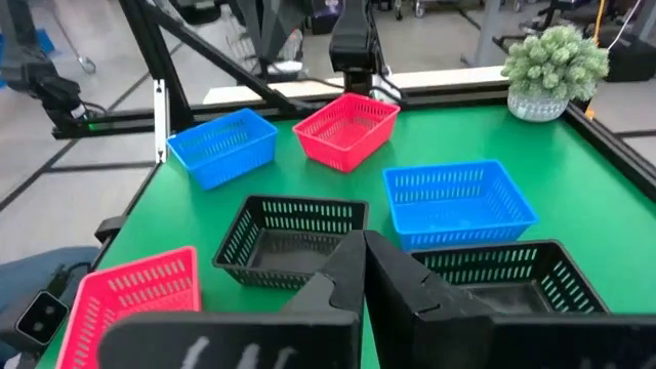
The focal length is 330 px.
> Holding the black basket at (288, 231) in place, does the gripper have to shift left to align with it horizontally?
yep
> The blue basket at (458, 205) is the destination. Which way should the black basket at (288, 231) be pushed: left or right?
right
